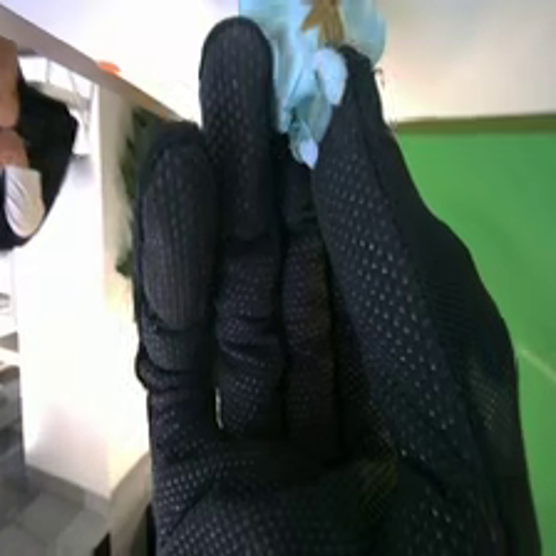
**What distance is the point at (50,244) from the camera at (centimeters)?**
Seen from the camera, the point at (50,244) lies at a depth of 259.8 cm.

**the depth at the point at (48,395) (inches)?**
The range from the camera to the point at (48,395) is 110.1 in.

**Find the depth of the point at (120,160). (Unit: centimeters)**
Looking through the camera, the point at (120,160) is about 256.2 cm away.

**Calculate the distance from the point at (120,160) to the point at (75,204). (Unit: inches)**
The segment joining the point at (120,160) and the point at (75,204) has a length of 17.5 in.

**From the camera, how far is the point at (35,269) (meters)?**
The depth of the point at (35,269) is 2.662 m.

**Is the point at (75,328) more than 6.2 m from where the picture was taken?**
no

